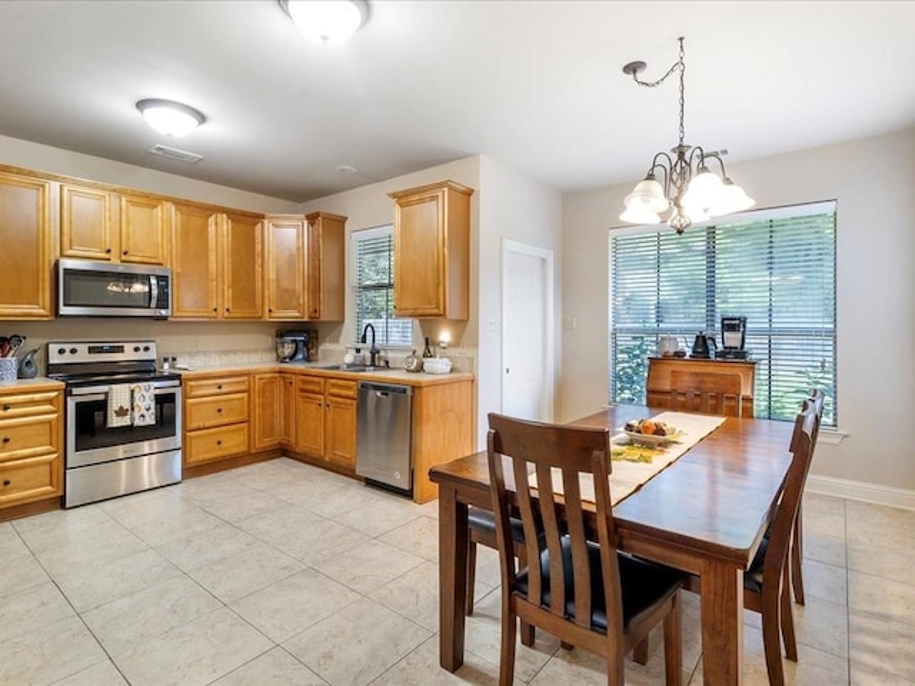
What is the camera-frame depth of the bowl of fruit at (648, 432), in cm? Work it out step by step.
Edge pixels: (624, 431), (678, 434)
Actual span parallel to the image plane ≈ 24.4 cm
Span in pixels = √((678 - 624)² + (434 - 431)²) = 54 px
Focal length ≈ 490 px
Depth = focal length · actual span / span in pixels = 490 · 24.4 / 54 = 221.4 cm
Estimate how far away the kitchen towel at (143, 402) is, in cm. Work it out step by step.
Edge pixels: (143, 383), (144, 426)
Actual span parallel to the image plane ≈ 32.8 cm
Span in pixels = √((144 - 143)² + (426 - 383)²) = 43 px
Depth = focal length · actual span / span in pixels = 490 · 32.8 / 43 = 373.8 cm
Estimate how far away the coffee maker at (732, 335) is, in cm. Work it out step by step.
Edge pixels: (732, 316), (732, 359)
Actual span parallel to the image plane ≈ 33.3 cm
Span in pixels = 359 - 316 = 43 px
Depth = focal length · actual span / span in pixels = 490 · 33.3 / 43 = 379.5 cm
